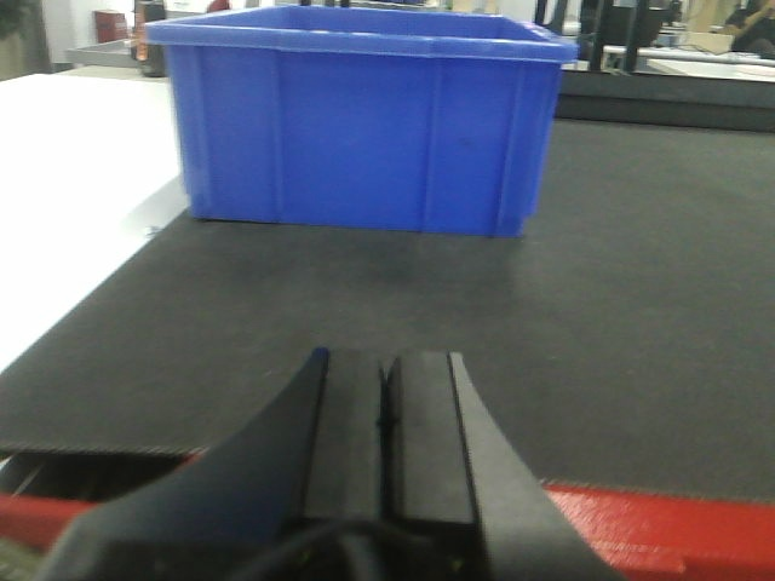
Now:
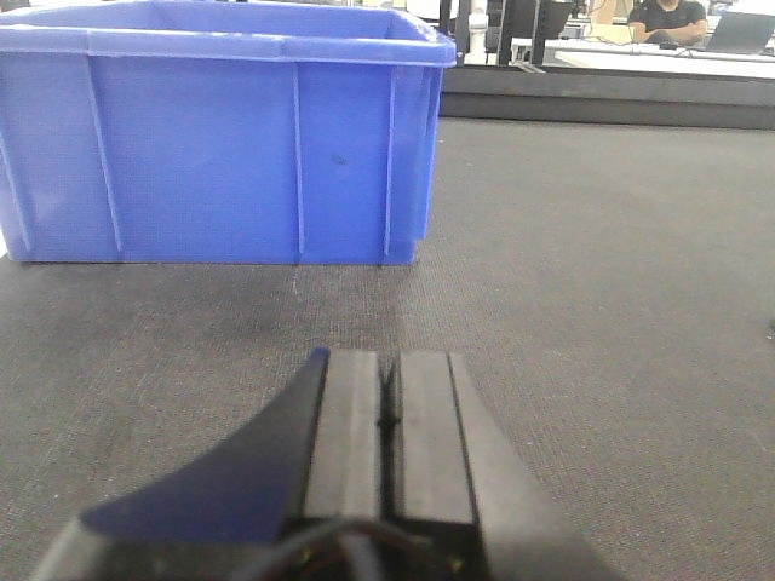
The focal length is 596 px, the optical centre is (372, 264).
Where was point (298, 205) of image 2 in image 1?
[427, 180]
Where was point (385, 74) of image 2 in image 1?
[513, 69]
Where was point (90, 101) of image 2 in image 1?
[272, 88]
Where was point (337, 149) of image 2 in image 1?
[465, 133]
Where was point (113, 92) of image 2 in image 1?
[290, 81]
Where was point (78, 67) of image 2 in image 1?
[267, 60]
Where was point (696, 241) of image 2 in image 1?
out of view
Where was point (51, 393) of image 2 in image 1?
[248, 308]
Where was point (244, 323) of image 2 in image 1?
[384, 272]
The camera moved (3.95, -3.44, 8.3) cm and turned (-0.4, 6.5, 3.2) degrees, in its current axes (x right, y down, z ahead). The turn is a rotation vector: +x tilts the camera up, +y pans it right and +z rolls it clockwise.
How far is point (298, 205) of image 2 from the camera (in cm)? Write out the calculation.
In image 1: (427, 180)
Lens distortion: small
Corrected for the turn = (427, 180) rotated by (0.4, -6.5, -3.2) degrees = (354, 175)
Shift in x = 354 − 298 = 56 px
Pixels from centre = 354 − 372 = -18 px
Depth = (focal length × move right − pixels from centre × move ahead) / shift = (596 × 3.95 − (-18) × 8.3) / 56 = (2354.2 − (-149.4)) / 56 = 2503.6 / 56 = 44.7 cm
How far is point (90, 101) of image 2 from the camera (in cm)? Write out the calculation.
In image 1: (272, 88)
Lens distortion: small
Corrected for the turn = (272, 88) rotated by (0.4, -6.5, -3.2) degrees = (190, 87)
Shift in x = 190 − 90 = 100 px
Pixels from centre = 190 − 372 = -182 px
Depth = (focal length × move right − pixels from centre × move ahead) / shift = (596 × 3.95 − (-182) × 8.3) / 100 = (2354.2 − (-1510.6)) / 100 = 3864.8 / 100 = 38.6 cm
